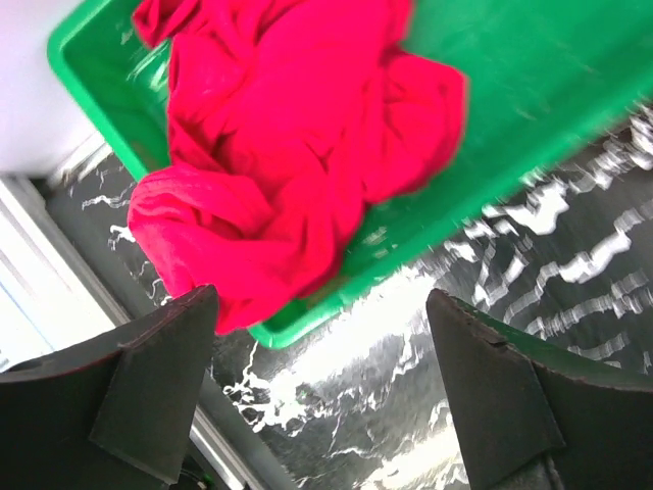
Judge whether point <341, 274> lies more than 600 millimeters away from the camera. Return a boolean.
False

How much farther off is point <551, 207> than point <490, 417>, in millimetres? Reply in plain English.
Just about 190 millimeters.

Which object has the greater depth, point <493, 330> or point <413, 407>? Reply in plain English.
Point <413, 407> is further.

how far away is point <572, 36> from the camera in this shot
Measure in millimetres. Reply in plain English.
The camera is 266 millimeters from point <572, 36>.

Depth of point <433, 183> from the viewer, in millimetres? Reply in plain English.
Looks like 289 millimeters.

